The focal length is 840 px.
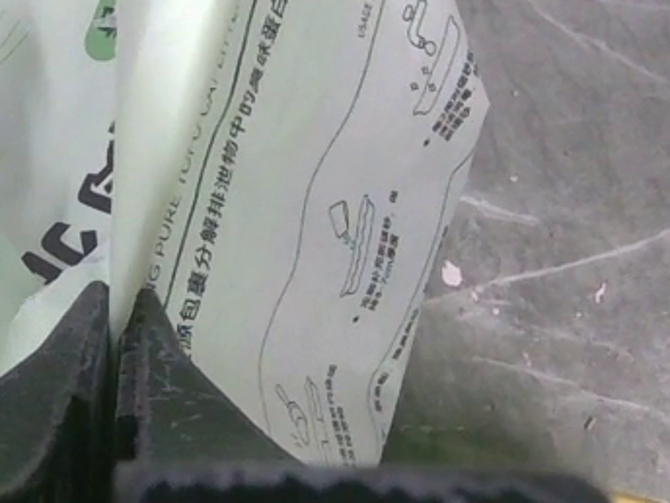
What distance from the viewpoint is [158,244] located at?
0.482ft

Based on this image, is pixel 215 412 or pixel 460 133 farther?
pixel 460 133

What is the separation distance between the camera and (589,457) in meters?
0.295

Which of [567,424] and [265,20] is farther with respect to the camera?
[567,424]

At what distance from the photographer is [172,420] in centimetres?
8.8

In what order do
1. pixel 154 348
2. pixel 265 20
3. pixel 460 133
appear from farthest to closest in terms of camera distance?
1. pixel 460 133
2. pixel 265 20
3. pixel 154 348

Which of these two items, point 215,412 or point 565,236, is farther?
point 565,236

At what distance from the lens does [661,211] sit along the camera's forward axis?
29.8 centimetres

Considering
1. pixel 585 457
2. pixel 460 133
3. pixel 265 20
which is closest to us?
pixel 265 20

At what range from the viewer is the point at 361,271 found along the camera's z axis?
20.3 cm

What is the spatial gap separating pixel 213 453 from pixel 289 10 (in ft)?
0.359

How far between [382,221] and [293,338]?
0.120ft

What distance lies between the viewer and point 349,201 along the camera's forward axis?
196mm

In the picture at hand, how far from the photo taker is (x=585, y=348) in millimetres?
296

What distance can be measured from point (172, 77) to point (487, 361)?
19.3 centimetres

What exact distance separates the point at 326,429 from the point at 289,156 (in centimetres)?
6.7

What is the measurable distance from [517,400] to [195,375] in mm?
209

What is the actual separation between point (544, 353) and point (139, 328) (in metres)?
0.202

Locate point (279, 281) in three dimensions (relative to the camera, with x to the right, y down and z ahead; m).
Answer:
(-0.012, 0.006, 0.184)

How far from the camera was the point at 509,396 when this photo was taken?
0.296 m

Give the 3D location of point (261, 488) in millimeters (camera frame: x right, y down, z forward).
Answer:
(-3, 9, 34)

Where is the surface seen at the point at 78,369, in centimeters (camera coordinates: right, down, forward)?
(-3.2, 1.5, 10.1)

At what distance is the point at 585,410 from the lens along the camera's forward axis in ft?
0.969
